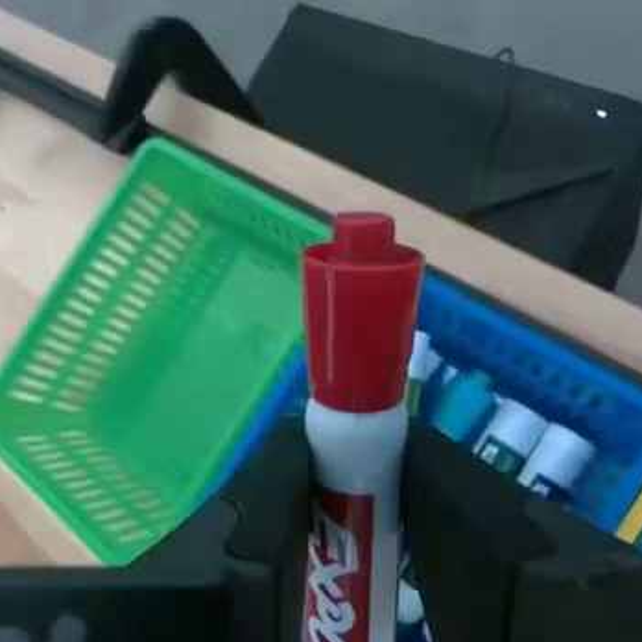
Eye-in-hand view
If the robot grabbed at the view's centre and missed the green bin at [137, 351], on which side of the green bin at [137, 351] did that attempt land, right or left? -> Right
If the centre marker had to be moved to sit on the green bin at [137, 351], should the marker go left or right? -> Left
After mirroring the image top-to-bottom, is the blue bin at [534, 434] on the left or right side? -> Right
